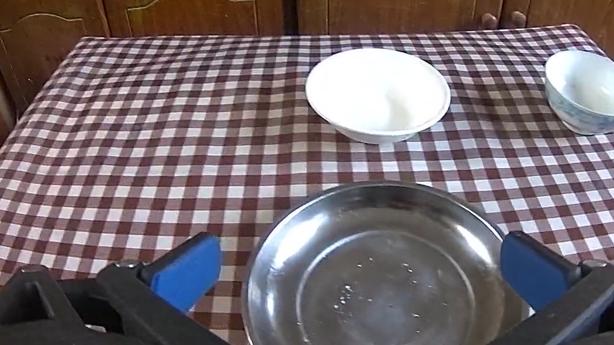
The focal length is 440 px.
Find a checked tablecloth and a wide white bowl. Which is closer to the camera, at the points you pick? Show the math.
Checked tablecloth: at (129, 147), depth ≈ 45.3 cm
Wide white bowl: at (378, 94), depth ≈ 51.4 cm
Depths: 45.3 < 51.4
Closer: checked tablecloth
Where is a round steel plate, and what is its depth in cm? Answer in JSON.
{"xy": [381, 275], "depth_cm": 34.7}
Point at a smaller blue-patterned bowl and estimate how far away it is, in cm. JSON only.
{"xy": [591, 91], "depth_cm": 52.1}
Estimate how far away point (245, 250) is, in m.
0.363
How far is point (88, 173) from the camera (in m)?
0.416
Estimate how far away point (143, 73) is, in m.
0.569
